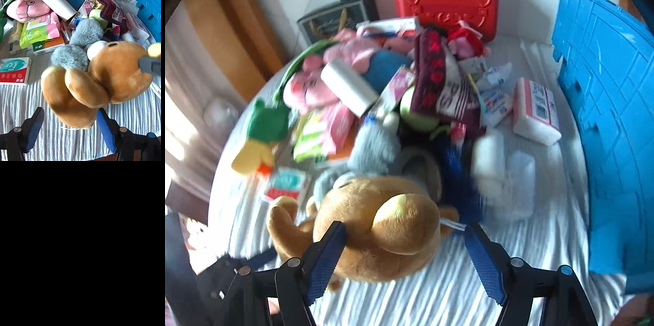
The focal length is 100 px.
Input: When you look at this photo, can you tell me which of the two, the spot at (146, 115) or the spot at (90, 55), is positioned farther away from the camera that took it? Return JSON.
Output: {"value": "spot at (146, 115)"}
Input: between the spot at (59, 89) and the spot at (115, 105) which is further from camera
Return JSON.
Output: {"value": "spot at (115, 105)"}
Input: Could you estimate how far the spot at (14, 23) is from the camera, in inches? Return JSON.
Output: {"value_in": 8.8}
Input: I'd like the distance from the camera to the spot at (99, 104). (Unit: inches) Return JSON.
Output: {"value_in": 4.2}
